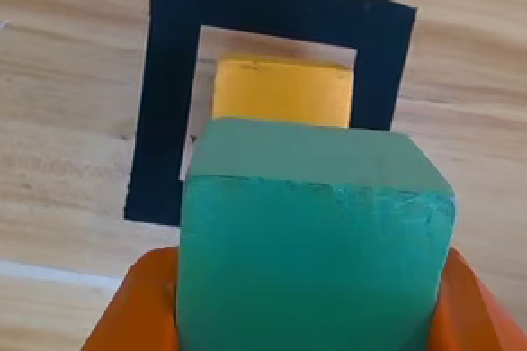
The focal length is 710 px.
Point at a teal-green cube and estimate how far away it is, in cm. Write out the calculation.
Pixel: (315, 227)
Edges: (180, 259), (438, 282)
Size in the image = √((438 - 180)² + (282 - 259)²) = 259 px
Actual size ≈ 4.0 cm
Depth = focal length × actual size / size in the image = 710 × 4.0 / 259 = 11.0 cm
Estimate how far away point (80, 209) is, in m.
0.296
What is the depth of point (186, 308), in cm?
11.3
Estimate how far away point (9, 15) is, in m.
0.275
